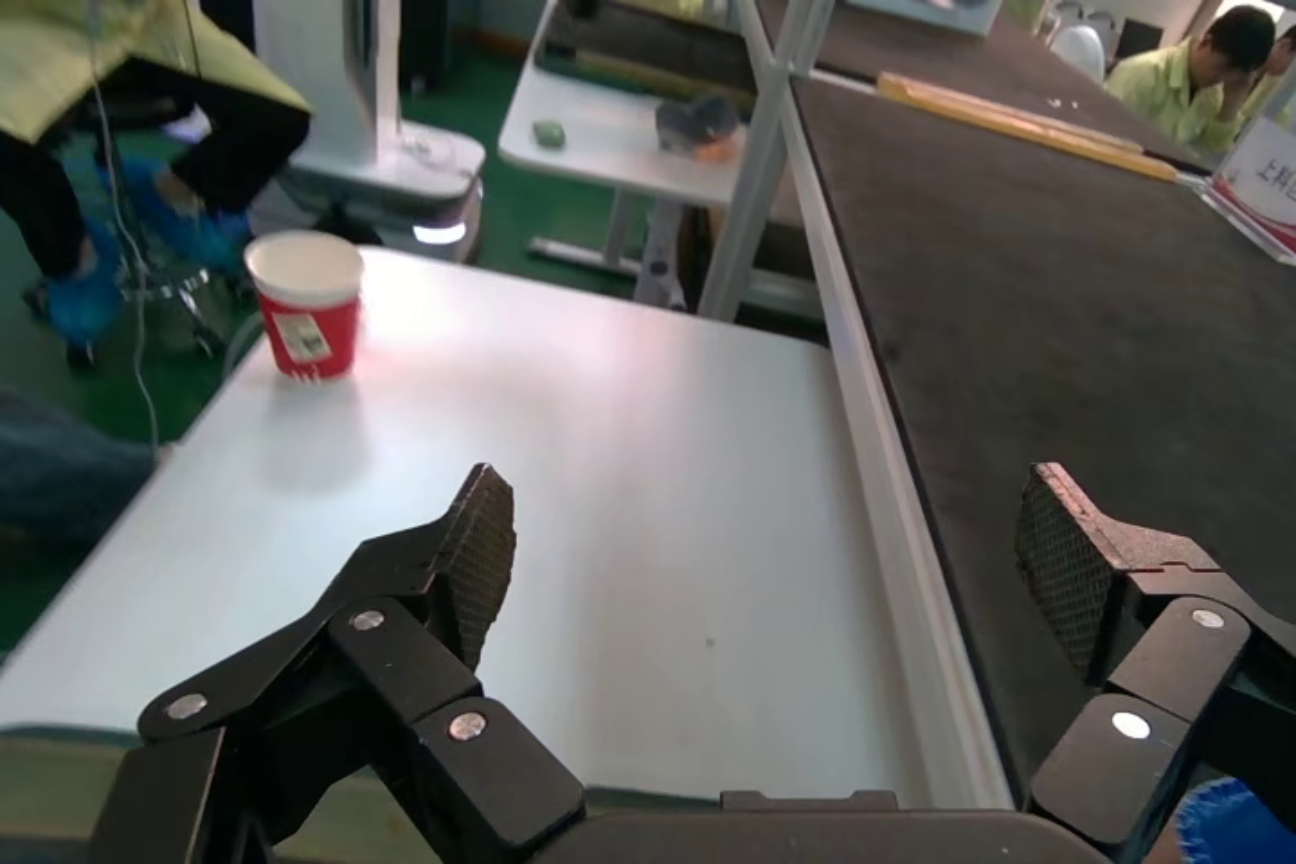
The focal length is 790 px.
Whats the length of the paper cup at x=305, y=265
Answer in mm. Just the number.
127
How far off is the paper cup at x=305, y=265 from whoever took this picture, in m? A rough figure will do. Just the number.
0.63
